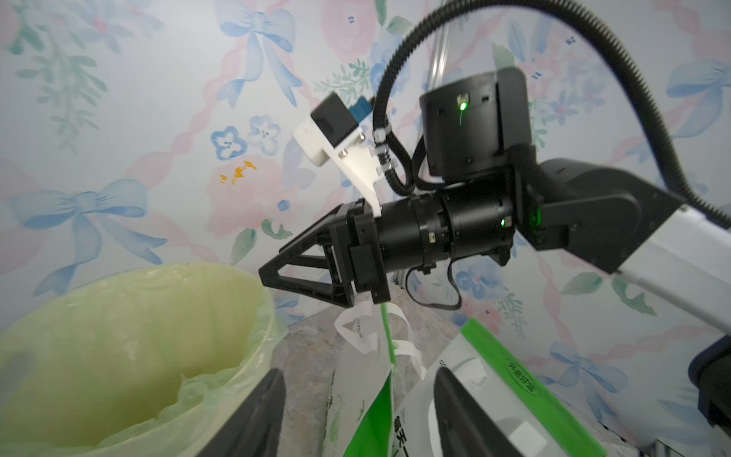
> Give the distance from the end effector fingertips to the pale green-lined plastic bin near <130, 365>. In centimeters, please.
Roughly 44.0 cm.
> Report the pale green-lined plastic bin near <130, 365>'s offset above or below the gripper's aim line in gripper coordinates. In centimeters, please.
23.3 cm down.
